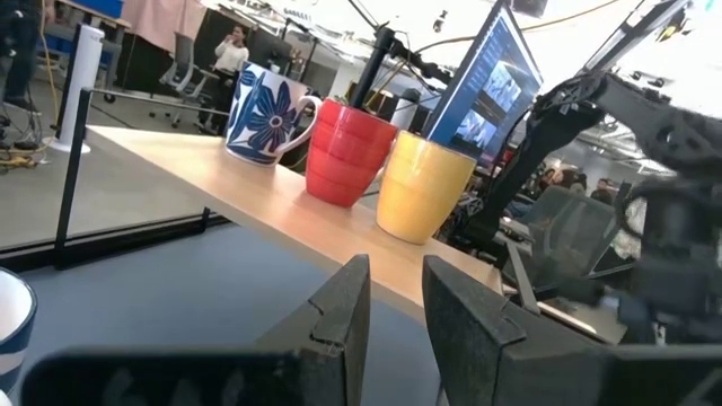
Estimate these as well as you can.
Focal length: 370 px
1. How much lateral travel brings the tool tip in line with the blue-flowered mug located at (272, 97)? Roughly is fine. Tell me briefly.
Should be 12 cm left.
2. How much lateral travel brings the tool tip in line with the red mug located at (352, 135)? Roughly is fine. Tell me briefly.
Should be 2 cm left.
3. Along the gripper's own up/down axis, how far is the blue-flowered mug located at (272, 97) from the gripper's pointing line? Roughly is fine. Answer in a sentence.
That's 3 cm up, gripper frame.
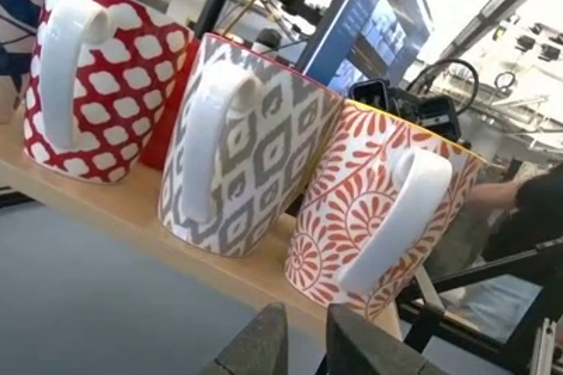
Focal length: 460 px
4. How much lateral travel brings the tool tip in line with the leaf-print mug located at (395, 176)? Roughly is fine. Tell me briefly.
Should be 5 cm right.
5. How much lateral travel brings the tool tip in line with the red mug located at (114, 54)? Roughly is fine. Tell me briefly.
Should be 9 cm left.
6. Along the gripper's own up/down axis, how far is the leaf-print mug located at (395, 176) from the gripper's pointing line? Roughly is fine. Answer in a sentence.
That's 1 cm up, gripper frame.
